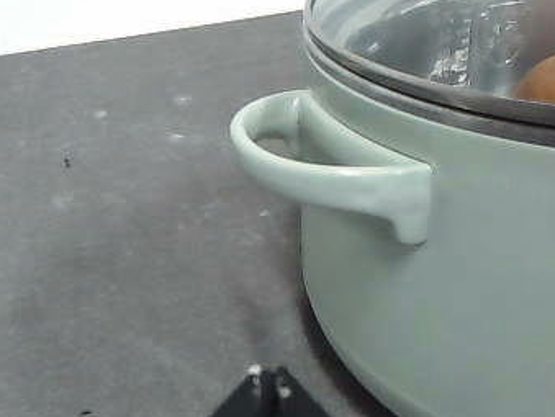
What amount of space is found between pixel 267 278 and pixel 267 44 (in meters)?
0.382

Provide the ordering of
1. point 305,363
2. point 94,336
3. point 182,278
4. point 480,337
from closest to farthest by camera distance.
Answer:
point 480,337 < point 305,363 < point 94,336 < point 182,278

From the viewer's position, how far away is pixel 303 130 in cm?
24.9

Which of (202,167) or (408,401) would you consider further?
(202,167)

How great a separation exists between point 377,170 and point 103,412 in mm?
166

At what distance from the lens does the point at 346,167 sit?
20.0 cm

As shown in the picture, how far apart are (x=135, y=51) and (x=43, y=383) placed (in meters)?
0.463

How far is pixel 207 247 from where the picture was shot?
401 mm

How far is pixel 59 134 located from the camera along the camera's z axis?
0.553m

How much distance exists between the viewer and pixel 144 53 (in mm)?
710

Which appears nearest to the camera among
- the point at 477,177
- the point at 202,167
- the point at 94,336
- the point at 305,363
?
the point at 477,177

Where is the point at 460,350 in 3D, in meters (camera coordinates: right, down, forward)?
(0.054, 0.042, 0.218)

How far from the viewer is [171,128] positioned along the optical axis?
549 millimetres

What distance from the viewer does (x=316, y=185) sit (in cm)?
19.9

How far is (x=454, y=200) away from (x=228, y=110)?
1.274ft

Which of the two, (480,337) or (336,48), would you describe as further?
(336,48)

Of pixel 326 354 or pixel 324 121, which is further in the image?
pixel 326 354

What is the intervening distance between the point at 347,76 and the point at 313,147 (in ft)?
0.092

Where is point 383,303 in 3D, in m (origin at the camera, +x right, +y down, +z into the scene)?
(0.034, 0.030, 0.236)

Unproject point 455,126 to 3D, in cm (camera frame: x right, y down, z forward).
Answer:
(4.5, -2.1, 19.0)

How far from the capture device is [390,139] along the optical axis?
0.208 metres

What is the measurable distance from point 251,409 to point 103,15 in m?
0.708

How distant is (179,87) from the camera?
62.2cm
